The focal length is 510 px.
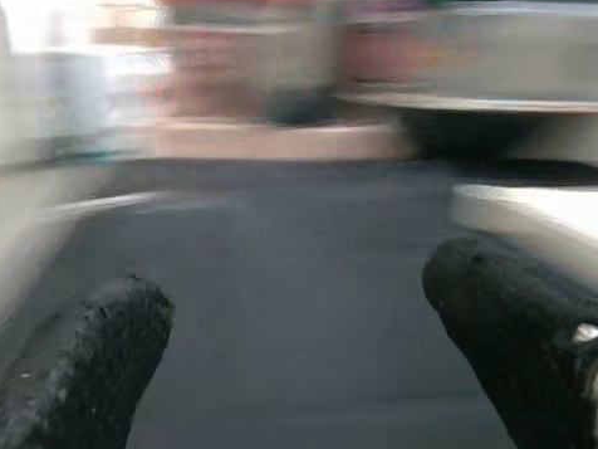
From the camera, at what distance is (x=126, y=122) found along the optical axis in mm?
1003

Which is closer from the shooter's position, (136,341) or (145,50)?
(136,341)

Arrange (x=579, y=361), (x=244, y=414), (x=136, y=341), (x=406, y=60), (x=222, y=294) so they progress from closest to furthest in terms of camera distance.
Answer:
(x=579, y=361) < (x=136, y=341) < (x=244, y=414) < (x=222, y=294) < (x=406, y=60)

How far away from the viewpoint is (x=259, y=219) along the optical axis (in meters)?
0.479

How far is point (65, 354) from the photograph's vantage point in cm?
6.6

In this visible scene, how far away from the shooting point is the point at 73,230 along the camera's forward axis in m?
0.437

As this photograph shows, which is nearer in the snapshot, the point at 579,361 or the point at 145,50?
the point at 579,361

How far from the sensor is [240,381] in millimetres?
254

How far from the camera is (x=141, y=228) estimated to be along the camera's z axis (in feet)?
1.467

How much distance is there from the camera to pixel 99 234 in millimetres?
429

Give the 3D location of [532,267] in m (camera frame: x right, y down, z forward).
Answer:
(0.037, 0.007, 0.083)

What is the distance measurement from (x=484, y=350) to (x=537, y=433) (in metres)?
0.016

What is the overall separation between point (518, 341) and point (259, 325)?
0.241m

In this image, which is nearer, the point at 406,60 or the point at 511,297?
the point at 511,297

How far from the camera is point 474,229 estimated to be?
47.0cm

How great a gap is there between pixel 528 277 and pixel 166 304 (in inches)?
2.60

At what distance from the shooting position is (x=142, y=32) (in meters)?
0.981

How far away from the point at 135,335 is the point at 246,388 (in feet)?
0.576

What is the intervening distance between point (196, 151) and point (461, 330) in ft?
3.180

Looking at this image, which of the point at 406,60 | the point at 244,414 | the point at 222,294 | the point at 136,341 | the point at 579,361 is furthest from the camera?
the point at 406,60

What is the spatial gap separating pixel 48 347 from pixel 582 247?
16.32 inches

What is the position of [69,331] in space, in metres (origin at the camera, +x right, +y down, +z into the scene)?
(-0.033, 0.015, 0.071)

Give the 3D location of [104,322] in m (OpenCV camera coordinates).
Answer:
(-0.030, 0.015, 0.077)
